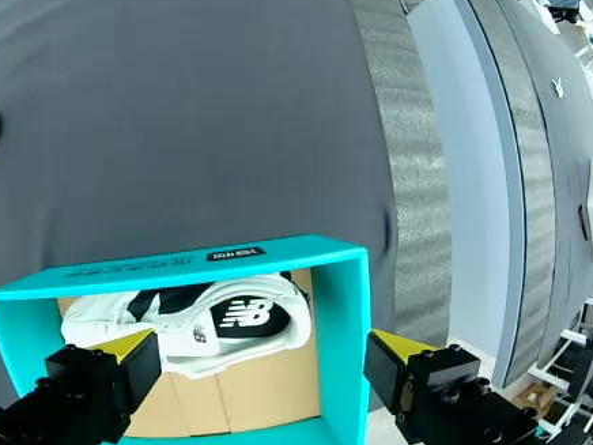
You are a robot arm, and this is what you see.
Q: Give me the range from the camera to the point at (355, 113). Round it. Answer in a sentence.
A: The point at (355, 113) appears at a camera distance of 39 centimetres.
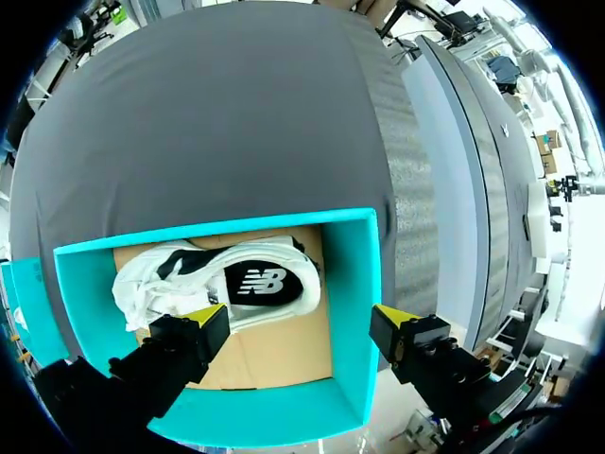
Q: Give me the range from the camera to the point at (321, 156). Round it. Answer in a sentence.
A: The point at (321, 156) appears at a camera distance of 29 centimetres.
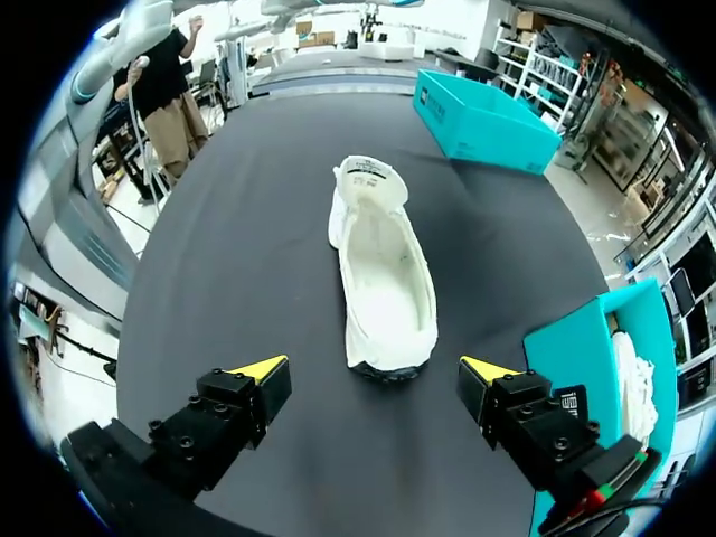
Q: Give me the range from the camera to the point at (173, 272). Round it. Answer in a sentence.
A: The point at (173, 272) appears at a camera distance of 28 centimetres.
